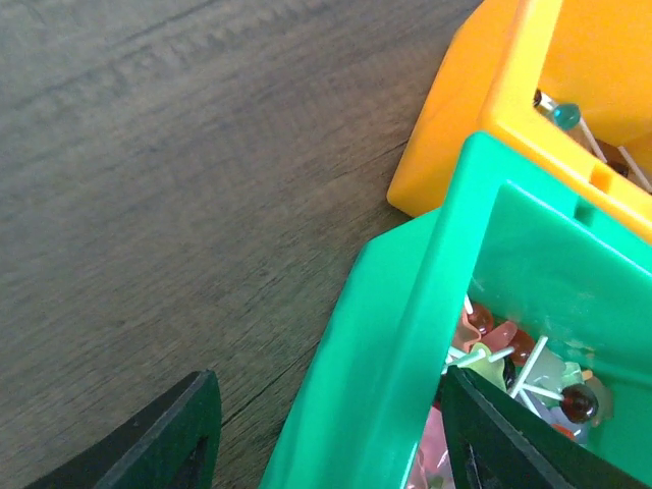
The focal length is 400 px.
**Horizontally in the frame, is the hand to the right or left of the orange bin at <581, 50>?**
left

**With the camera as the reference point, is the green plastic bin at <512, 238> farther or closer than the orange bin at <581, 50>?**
closer

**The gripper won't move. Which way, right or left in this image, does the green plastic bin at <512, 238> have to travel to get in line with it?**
left

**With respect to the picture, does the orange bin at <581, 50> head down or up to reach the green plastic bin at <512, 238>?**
down

